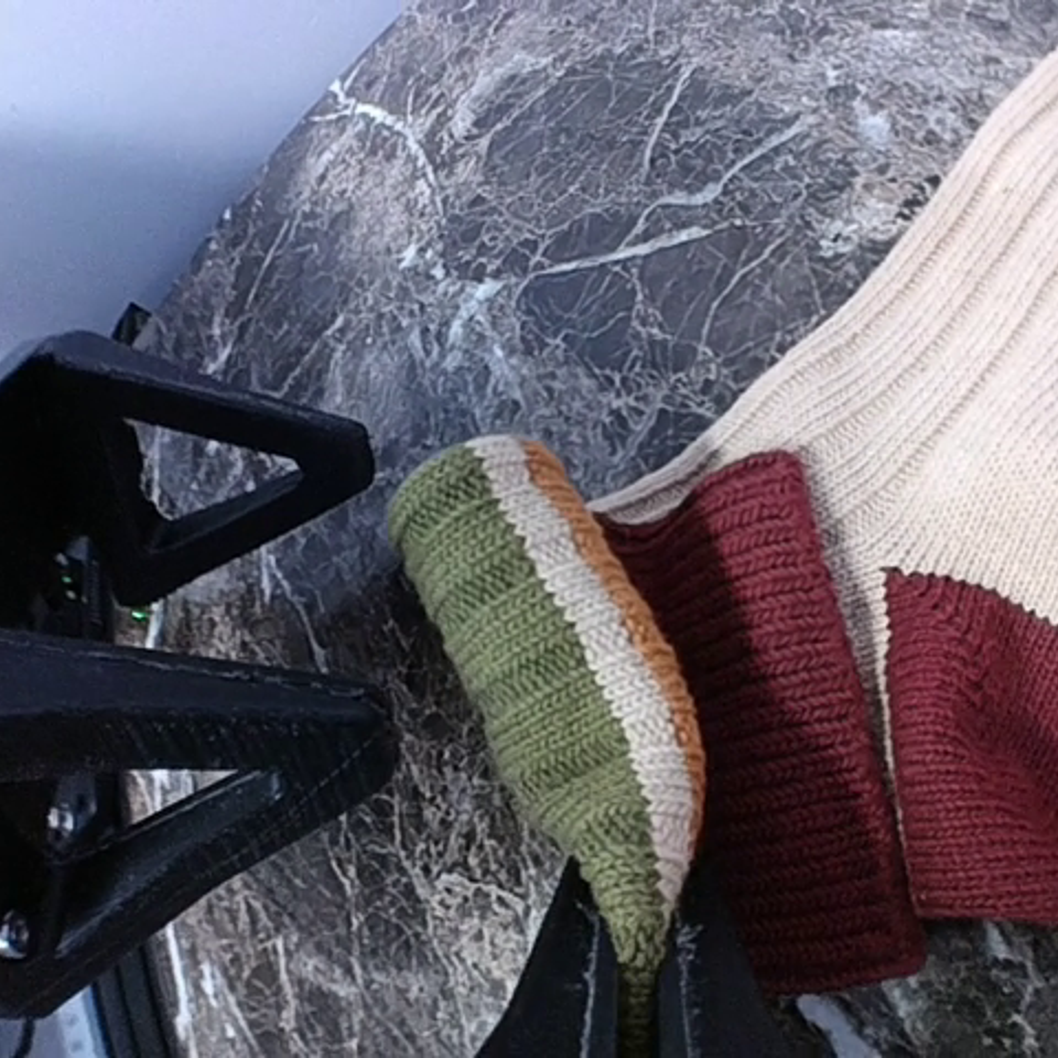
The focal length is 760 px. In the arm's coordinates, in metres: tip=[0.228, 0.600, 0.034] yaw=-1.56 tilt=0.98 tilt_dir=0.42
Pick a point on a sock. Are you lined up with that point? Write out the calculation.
Sock: pixel (560, 655)
Going straight down, the gripper lands at: (690, 903)
Gap right in the image ≈ 0.004 m
Gap up in the image ≈ 0.031 m
Image right, in the arm's axes = (cos(yaw), sin(yaw)) = (cos(-1.56), sin(-1.56)) = (0.011, -1.000)
Image up, in the arm's axes = (-sin(yaw), cos(yaw)) = (1.000, 0.011)
Move = gap right · image right + gap up · image up = 0.004 · (0.011, -1.000) + 0.031 · (1.000, 0.011) = (0.031, -0.004) m
New position = tip + move = (0.228, 0.600) + (0.031, -0.004) = (0.259, 0.596) m
Length of the move = √(0.031² + (-0.004)²) = 0.031 m
Lined up (within 0.02 m)? 0.031 ≥ 0.02, so no
